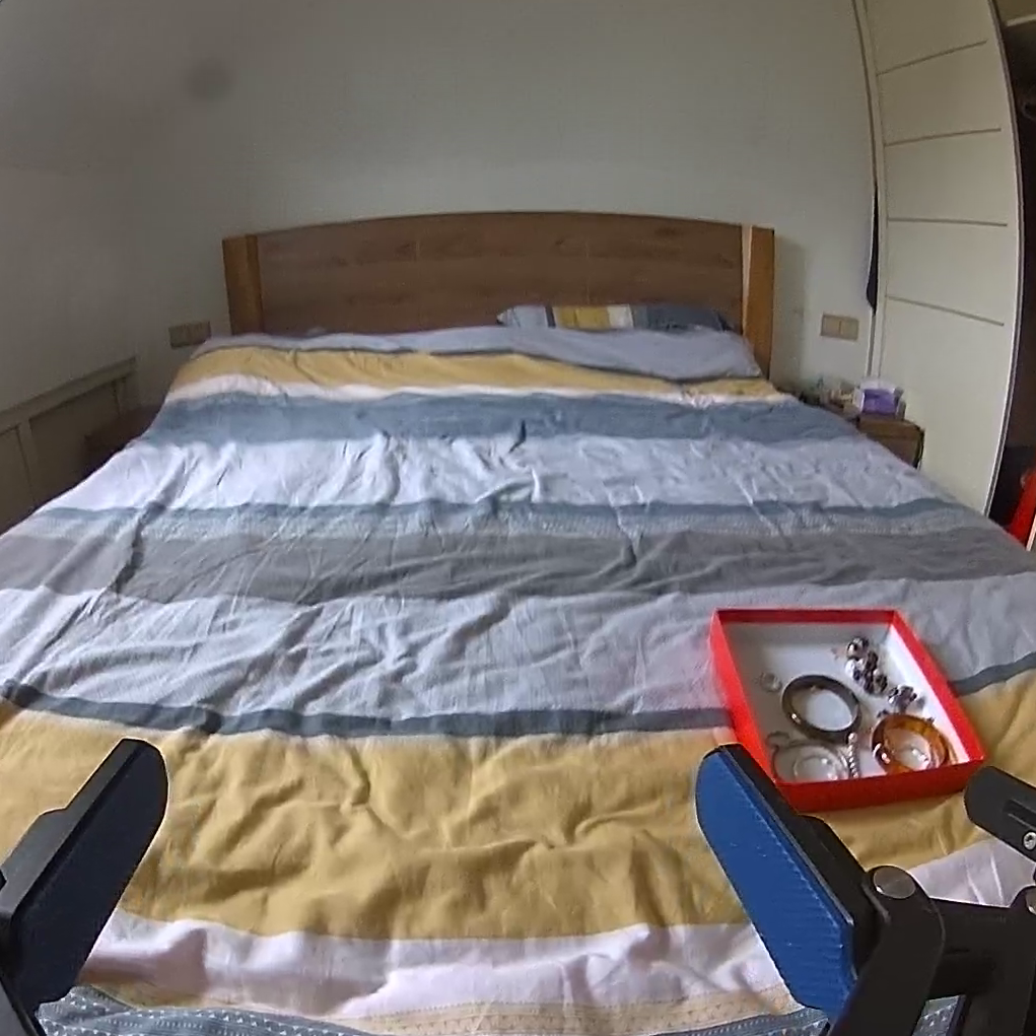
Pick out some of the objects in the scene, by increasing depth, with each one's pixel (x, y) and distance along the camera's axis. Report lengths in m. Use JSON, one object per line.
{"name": "red box", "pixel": [728, 627], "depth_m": 0.531}
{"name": "wooden nightstand", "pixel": [904, 437], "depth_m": 1.620}
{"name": "striped pillow", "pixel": [668, 317], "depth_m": 1.775}
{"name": "wooden bed", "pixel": [424, 272], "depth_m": 1.884}
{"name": "wooden nightstand", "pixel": [101, 443], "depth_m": 1.944}

